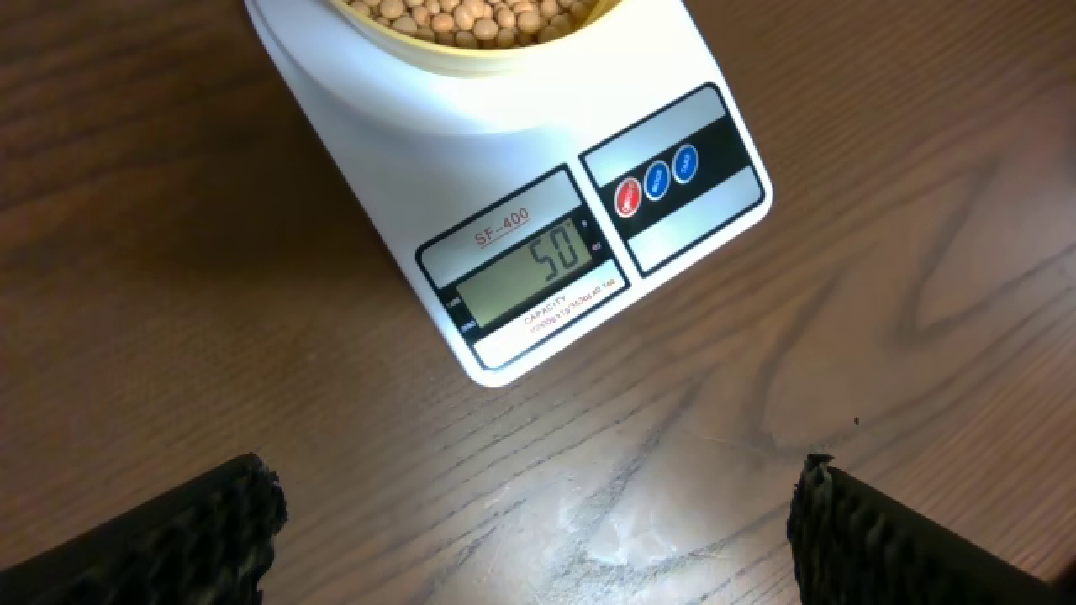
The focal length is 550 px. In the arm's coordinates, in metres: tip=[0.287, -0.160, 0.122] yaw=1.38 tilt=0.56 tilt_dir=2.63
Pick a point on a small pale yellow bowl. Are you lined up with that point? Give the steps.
Small pale yellow bowl: pixel (443, 59)
Spot straight below the gripper: (477, 407)
Gap right in the image ≈ -0.018 m
Gap up in the image ≈ 0.109 m
Image right, in the arm's axes = (cos(yaw), sin(yaw)) = (cos(1.38), sin(1.38)) = (0.190, 0.982)
Image up, in the arm's axes = (-sin(yaw), cos(yaw)) = (-0.982, 0.190)
Move = gap right × image right + gap up × image up = -0.018 × (0.190, 0.982) + 0.109 × (-0.982, 0.190) = (-0.110, 0.003) m
Target = tip + move = (0.287, -0.160) + (-0.110, 0.003) = (0.177, -0.157) m
Length of the move = √((-0.110)² + 0.003²) = 0.110 m
Lined up (within 0.02 m)? 0.110 ≥ 0.02, so no
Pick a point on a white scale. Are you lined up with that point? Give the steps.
White scale: pixel (555, 185)
Spot straight below the gripper: (477, 407)
Gap right in the image ≈ 0.025 m
Gap up in the image ≈ 0.086 m
Image right, in the arm's axes = (cos(yaw), sin(yaw)) = (cos(1.38), sin(1.38)) = (0.190, 0.982)
Image up, in the arm's axes = (-sin(yaw), cos(yaw)) = (-0.982, 0.190)
Move = gap right × image right + gap up × image up = 0.025 × (0.190, 0.982) + 0.086 × (-0.982, 0.190) = (-0.080, 0.041) m
Target = tip + move = (0.287, -0.160) + (-0.080, 0.041) = (0.207, -0.119) m
Length of the move = √((-0.080)² + 0.041²) = 0.090 m
Lined up (within 0.02 m)? 0.090 ≥ 0.02, so no
